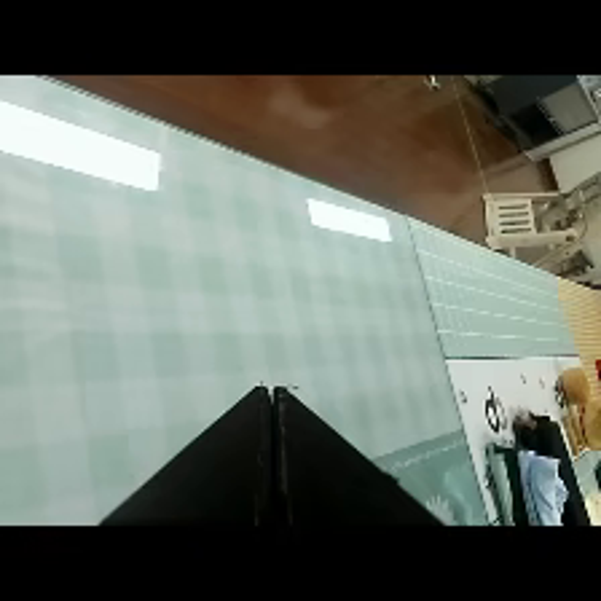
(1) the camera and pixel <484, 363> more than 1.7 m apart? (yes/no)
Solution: No.
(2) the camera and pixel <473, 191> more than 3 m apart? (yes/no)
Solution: Yes.
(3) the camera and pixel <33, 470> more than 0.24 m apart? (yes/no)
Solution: Yes.
